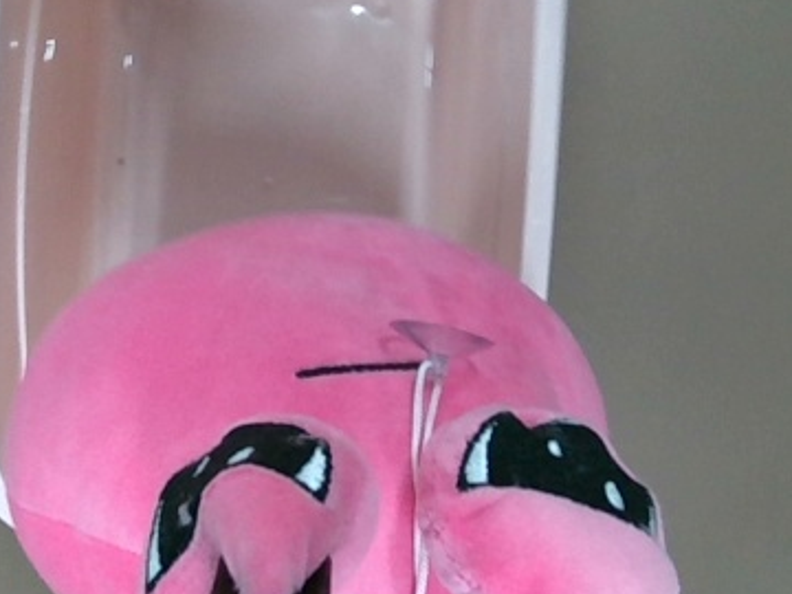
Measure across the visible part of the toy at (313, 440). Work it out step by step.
Physical size ≈ 15.1 cm
Opposite edges: (16, 403), (638, 481)
Size in the image = √((638 − 16)² + (481 − 403)²) = 627 px
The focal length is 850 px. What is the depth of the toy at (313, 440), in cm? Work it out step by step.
Depth = focal length × physical size ÷ size in the image = 850 × 15.1 ÷ 627 = 20.5 cm
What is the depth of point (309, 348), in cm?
20.6
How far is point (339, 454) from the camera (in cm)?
16.7
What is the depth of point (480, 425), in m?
0.175
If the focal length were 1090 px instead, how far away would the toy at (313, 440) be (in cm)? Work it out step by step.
Depth = focal length × physical size ÷ size in the image = 1090 × 15.1 ÷ 627 = 26.3 cm
